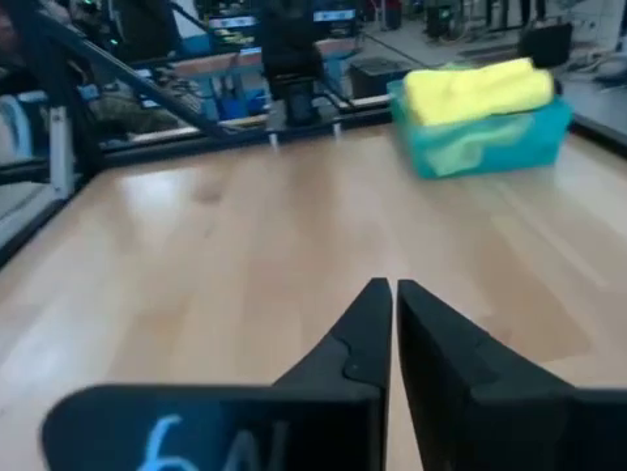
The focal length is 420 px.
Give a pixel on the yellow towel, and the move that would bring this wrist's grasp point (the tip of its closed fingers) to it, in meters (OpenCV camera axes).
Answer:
(476, 89), offset (0.175, -0.190, 0.376)

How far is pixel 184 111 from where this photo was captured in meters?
0.670

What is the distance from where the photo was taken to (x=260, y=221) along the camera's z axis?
0.455m

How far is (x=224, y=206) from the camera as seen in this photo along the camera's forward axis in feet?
1.653

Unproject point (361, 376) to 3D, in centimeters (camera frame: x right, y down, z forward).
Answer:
(0.7, 2.1, 6.2)

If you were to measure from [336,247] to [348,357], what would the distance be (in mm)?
323

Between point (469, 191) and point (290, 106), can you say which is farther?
point (290, 106)

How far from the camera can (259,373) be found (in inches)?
10.86

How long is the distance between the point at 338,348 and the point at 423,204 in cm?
38.4

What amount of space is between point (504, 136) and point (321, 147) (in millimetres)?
264

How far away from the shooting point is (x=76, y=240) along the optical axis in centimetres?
48.1

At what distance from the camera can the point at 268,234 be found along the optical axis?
1.404ft

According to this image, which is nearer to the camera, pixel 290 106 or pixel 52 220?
pixel 52 220

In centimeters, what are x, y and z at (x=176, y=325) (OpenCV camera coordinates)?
(-10.4, 6.8, 33.0)

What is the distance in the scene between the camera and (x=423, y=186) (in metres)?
0.474

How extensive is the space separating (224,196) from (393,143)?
0.253 meters

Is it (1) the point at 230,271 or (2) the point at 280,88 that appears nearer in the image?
(1) the point at 230,271

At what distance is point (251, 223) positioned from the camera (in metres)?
0.455
